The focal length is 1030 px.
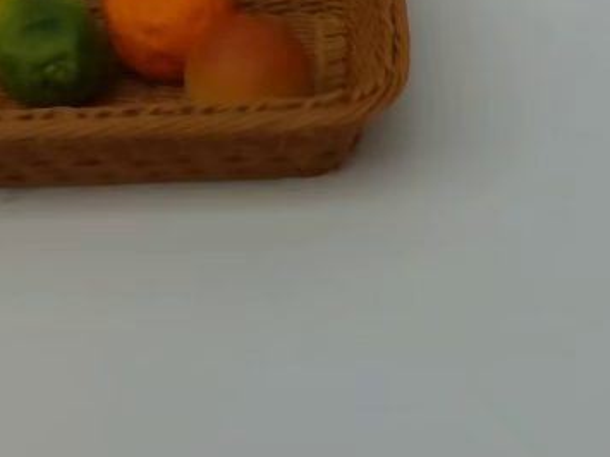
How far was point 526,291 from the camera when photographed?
1.566ft

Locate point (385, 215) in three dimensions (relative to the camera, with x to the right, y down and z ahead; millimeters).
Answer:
(41, -7, 522)

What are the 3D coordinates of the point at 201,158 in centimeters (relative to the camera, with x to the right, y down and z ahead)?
(-5.2, -3.5, 53.0)

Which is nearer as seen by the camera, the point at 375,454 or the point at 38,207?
the point at 375,454

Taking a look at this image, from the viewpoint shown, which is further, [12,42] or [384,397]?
[12,42]

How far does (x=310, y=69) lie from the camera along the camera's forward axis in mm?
552

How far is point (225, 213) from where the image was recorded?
1.754ft

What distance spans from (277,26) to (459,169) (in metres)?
0.121

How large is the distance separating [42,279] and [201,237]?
80mm

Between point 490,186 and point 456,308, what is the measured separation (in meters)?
0.084

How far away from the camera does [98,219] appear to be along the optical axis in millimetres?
541

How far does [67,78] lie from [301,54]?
4.86 inches

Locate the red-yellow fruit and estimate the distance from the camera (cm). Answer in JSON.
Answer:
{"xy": [246, 57], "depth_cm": 52.4}

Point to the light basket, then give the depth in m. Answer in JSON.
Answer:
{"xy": [115, 152], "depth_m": 0.521}

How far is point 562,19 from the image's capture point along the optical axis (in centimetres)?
62.5

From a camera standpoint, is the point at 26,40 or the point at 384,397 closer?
the point at 384,397

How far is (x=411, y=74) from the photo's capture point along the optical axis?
1.975ft

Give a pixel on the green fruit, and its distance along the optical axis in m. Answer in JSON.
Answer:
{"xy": [43, 43], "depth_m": 0.549}

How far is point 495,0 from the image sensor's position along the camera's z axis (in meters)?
0.646

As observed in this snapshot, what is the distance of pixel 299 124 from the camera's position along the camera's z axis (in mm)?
485
